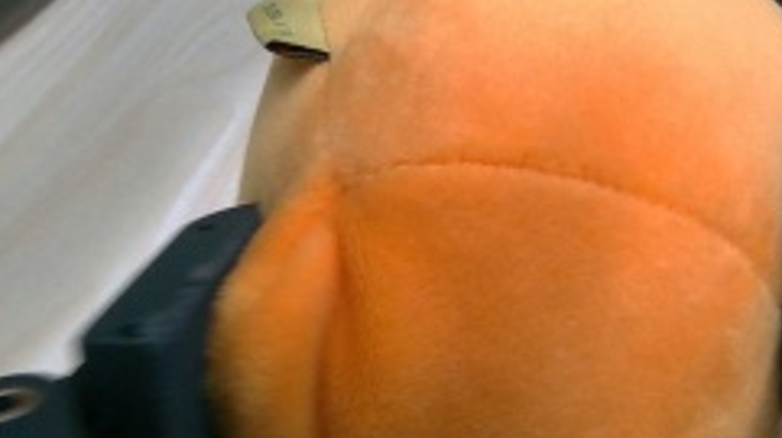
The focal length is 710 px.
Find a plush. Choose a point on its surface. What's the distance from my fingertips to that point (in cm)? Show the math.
Where the fingertips would meet: pixel (508, 248), depth ≈ 11.4 cm
Plush: pixel (540, 105), depth ≈ 7.6 cm
Forward = object depth - fingertip depth = 7.6 - 11.4 = -3.8 cm
Right of the fingertips ≈ 0.0 cm
Down from the fingertips ≈ -1.8 cm
Distance = √(forward² + right² + down²) = √((-3.8)² + 0.0² + (-1.8)²) = 4.2 cm
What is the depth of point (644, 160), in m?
0.076
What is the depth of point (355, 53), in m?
0.081
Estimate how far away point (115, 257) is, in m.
0.192
